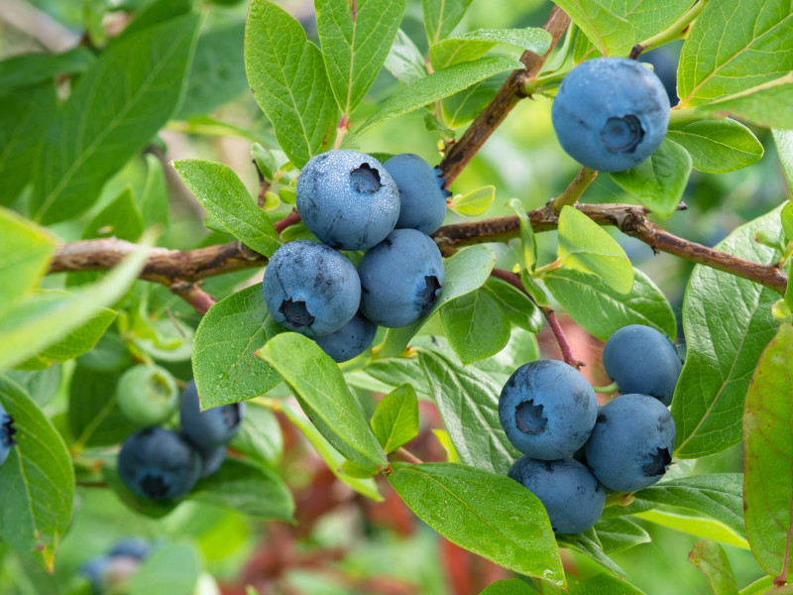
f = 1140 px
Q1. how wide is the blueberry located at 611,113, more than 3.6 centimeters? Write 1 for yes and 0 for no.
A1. 0

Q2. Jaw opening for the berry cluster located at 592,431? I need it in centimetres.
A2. The berry cluster located at 592,431: about 2.5 centimeters.

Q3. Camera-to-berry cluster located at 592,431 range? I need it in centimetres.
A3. Maybe 17.1 centimeters.

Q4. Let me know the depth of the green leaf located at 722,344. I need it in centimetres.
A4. Approximately 18.1 centimeters.

